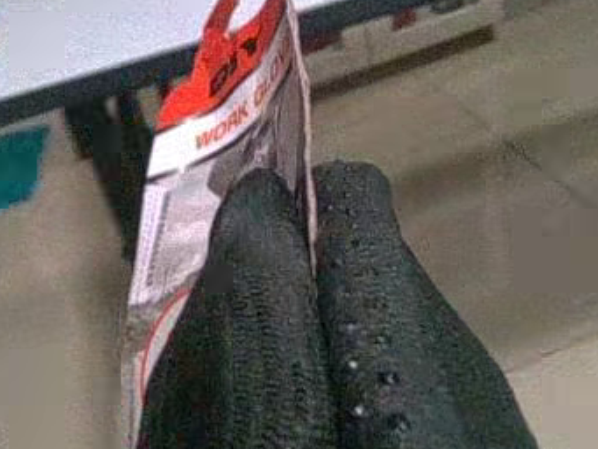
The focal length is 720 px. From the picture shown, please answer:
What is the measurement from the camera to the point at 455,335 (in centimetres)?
7.0

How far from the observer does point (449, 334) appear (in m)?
0.07

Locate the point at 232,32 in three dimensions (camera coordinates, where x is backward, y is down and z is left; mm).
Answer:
(-157, -44, 15)

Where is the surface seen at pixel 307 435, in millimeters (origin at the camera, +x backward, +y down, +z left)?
(-61, 17, -1)

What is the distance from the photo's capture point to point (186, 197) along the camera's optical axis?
0.480ft

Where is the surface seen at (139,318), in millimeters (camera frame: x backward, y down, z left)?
(-149, 19, 34)

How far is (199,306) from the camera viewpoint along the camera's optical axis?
7.1 cm

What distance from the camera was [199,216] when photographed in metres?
0.14

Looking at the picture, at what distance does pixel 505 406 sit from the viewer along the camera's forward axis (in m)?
0.07

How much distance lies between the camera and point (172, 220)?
0.15 m

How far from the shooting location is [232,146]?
0.458 feet

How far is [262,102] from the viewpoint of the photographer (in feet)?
0.44
